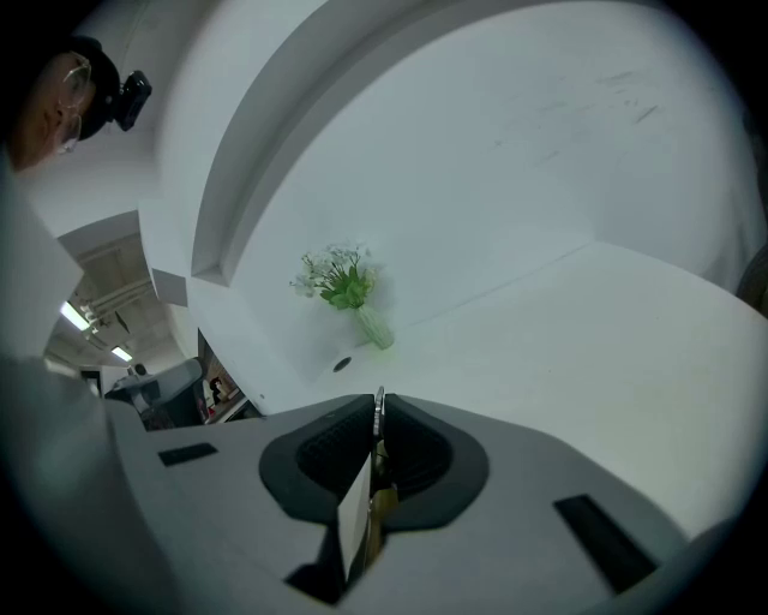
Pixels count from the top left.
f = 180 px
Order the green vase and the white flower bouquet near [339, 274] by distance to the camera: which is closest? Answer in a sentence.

The nearer to the camera, of the green vase and the white flower bouquet near [339, 274], is the white flower bouquet.

